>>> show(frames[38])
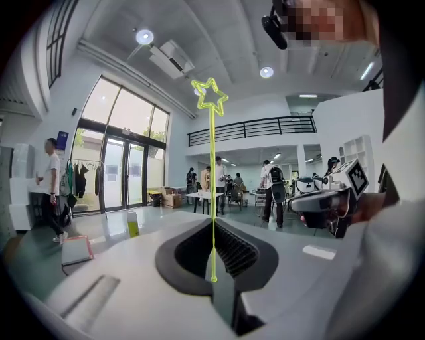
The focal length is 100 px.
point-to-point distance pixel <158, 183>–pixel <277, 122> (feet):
18.4
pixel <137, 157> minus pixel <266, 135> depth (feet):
-1.6
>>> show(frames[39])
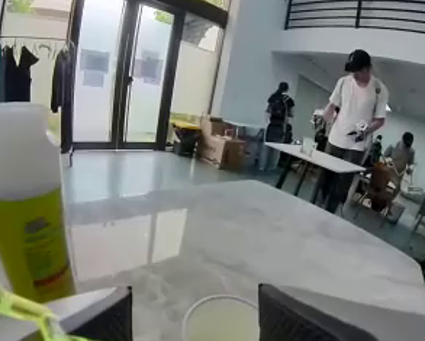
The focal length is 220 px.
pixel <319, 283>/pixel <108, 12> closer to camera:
pixel <319, 283>
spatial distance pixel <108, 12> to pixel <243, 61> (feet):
7.8
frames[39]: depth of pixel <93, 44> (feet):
8.3
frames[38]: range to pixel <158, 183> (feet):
12.9
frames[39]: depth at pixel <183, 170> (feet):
9.9
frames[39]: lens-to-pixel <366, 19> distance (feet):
9.3
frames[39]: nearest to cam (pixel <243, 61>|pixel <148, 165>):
pixel <148, 165>
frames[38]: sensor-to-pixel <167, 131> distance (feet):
14.1
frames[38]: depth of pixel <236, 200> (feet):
11.8
